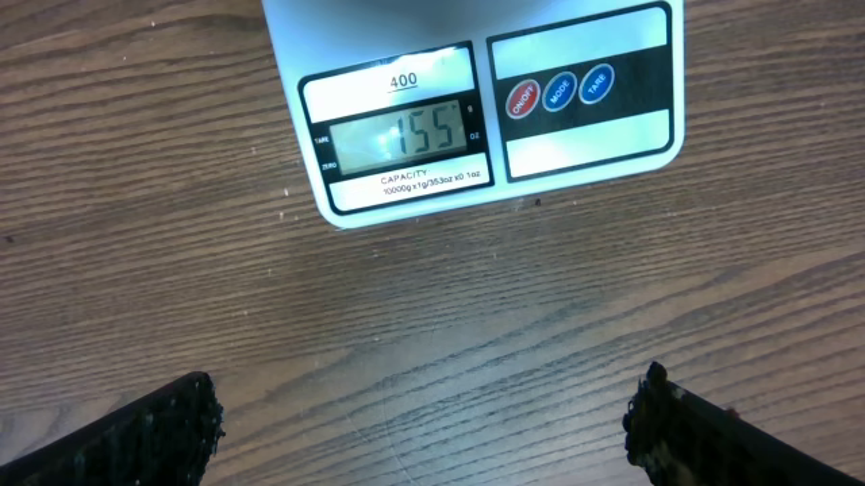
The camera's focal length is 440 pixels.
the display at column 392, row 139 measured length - 0.05 m
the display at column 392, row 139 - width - 0.02 m
